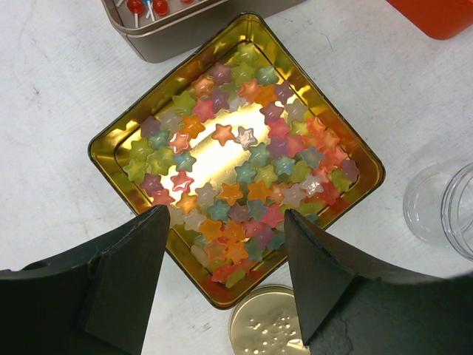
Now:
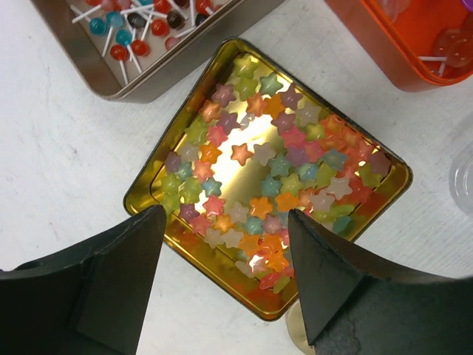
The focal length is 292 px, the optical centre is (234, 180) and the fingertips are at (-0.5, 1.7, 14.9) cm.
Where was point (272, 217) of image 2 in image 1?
[240, 204]
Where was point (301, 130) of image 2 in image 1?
[287, 124]
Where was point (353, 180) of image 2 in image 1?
[326, 180]
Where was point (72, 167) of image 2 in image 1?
[27, 109]
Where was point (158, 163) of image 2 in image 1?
[133, 125]
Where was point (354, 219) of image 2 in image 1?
[320, 218]
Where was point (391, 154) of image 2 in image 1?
[369, 159]
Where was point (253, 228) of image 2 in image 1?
[219, 213]
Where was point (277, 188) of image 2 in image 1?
[251, 176]
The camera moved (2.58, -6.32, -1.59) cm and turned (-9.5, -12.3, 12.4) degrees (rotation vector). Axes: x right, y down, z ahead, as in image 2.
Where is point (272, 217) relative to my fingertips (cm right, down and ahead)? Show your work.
Same point in image 1: (240, 204)
Lens distortion: small
Corrected for the turn = (240, 204) rotated by (9.5, 12.3, -12.4) degrees = (304, 147)
Shift in y = 147 - 217 = -70 px
Pixels from centre = 147 - 180 = -33 px
Depth = (focal length * move down - pixels from centre * move ahead) / shift = (292 * (-6.32) - (-33) * (-1.59)) / (-70) = (-1845.44 - 52.47) / (-70) = -1897.91 / (-70) = 27.1 cm
Right of the camera = (x - centre x) * depth / focal length = (272 - 234) * 27.1 / 292 = 3.5 cm
Down from the camera = (y - centre y) * depth / focal length = (217 - 180) * 27.1 / 292 = 3.4 cm
Offset = (right, down, depth) - fingertips = (3.5, 3.4, 27.1) - (-0.5, 1.7, 14.9) = (4.0, 1.7, 12.2) cm
Between the fingers? no
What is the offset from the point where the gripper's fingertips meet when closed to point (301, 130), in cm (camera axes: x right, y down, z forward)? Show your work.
Same point in image 1: (287, 124)
Lens distortion: small
Corrected for the turn = (287, 124) rotated by (9.5, 12.3, -12.4) degrees = (339, 48)
Shift in y = 48 - 130 = -82 px
Pixels from centre = 48 - 180 = -132 px
Depth = (focal length * move down - pixels from centre * move ahead) / shift = (292 * (-6.32) - (-132) * (-1.59)) / (-82) = (-1845.44 - 209.88) / (-82) = -2055.32 / (-82) = 25.1 cm
Right of the camera = (x - centre x) * depth / focal length = (301 - 234) * 25.1 / 292 = 5.8 cm
Down from the camera = (y - centre y) * depth / focal length = (130 - 180) * 25.1 / 292 = -4.3 cm
Offset = (right, down, depth) - fingertips = (5.8, -4.3, 25.1) - (-0.5, 1.7, 14.9) = (6.3, -6.0, 10.2) cm
Between the fingers? no
